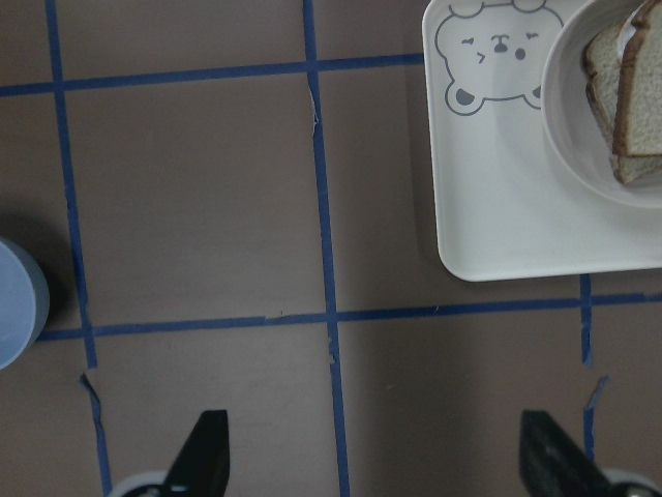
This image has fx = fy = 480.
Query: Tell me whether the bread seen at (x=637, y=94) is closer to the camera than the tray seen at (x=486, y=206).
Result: Yep.
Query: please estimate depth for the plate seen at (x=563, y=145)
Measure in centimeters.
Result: 44.1
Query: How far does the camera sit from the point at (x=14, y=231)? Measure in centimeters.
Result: 47.6
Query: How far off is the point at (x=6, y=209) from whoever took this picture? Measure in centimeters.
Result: 47.4
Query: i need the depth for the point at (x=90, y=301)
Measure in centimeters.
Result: 48.2
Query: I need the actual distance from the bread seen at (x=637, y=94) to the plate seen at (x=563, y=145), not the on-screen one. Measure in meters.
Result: 0.080
